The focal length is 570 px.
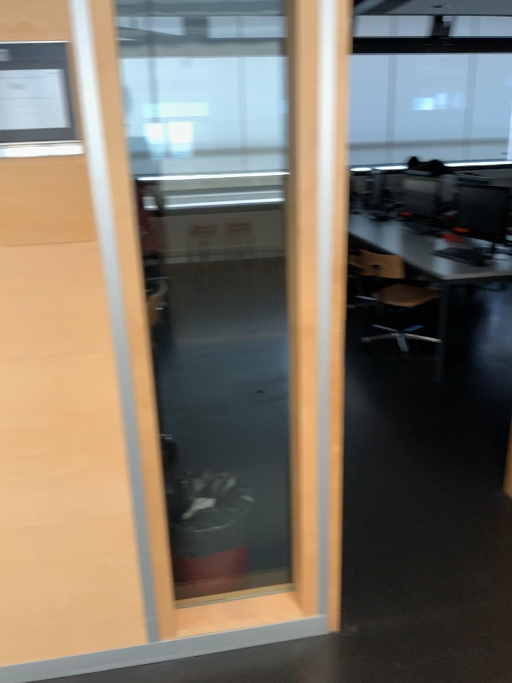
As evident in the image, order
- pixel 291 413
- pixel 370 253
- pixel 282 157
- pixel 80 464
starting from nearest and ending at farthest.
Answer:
pixel 282 157, pixel 80 464, pixel 291 413, pixel 370 253

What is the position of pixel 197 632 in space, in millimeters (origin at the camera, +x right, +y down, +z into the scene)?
(-185, 961, 1847)

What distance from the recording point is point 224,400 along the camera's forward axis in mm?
3619

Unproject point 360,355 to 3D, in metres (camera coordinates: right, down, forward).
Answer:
(0.78, 0.15, 4.25)

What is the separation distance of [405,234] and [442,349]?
3.03 feet

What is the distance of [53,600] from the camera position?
171 centimetres

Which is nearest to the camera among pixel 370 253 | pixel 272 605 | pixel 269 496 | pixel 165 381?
pixel 272 605

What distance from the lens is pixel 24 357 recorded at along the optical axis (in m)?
1.46

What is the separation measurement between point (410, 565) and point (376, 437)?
3.24ft

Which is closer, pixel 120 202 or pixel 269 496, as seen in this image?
pixel 120 202

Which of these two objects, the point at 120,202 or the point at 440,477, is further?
the point at 440,477

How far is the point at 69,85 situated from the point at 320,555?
6.04 ft

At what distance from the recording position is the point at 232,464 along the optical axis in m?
2.92

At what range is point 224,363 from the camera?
416 centimetres

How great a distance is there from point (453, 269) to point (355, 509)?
6.64 feet

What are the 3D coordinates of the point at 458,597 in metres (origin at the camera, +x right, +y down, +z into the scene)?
(0.73, 0.94, 2.05)

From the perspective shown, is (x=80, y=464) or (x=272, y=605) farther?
(x=272, y=605)

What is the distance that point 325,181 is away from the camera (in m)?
1.50

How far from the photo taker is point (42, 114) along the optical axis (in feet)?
4.23

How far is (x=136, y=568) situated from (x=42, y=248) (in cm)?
98

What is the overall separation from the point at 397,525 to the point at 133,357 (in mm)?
1495

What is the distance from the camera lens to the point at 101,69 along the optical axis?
128 cm

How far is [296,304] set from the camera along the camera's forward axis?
1.59 meters
